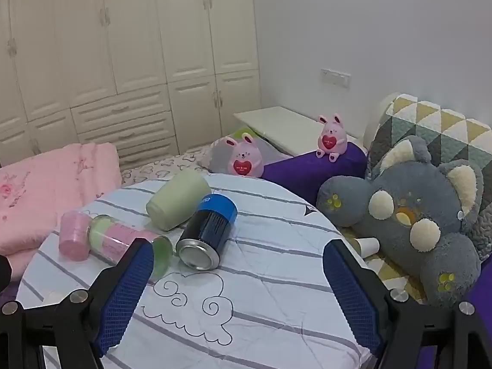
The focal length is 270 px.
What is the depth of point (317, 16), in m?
1.305
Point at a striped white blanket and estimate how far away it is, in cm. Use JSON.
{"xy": [247, 348], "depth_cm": 24.9}
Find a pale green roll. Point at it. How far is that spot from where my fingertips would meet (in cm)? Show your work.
Where the fingertips would meet: at (239, 247), depth ≈ 12.9 cm
Pale green roll: at (173, 204), depth ≈ 43.5 cm
Ahead = object depth − fingertip depth = 43.5 − 12.9 = 30.6 cm
Right of the fingertips ≈ -10.7 cm
Down from the fingertips ≈ 1.4 cm
Straight-line distance = √(ahead² + right² + down²) = √(30.6² + (-10.7)² + 1.4²) = 32.4 cm
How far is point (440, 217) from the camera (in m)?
0.563
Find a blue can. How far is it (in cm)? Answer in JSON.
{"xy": [199, 245], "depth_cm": 34.0}
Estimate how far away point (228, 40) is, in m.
1.964
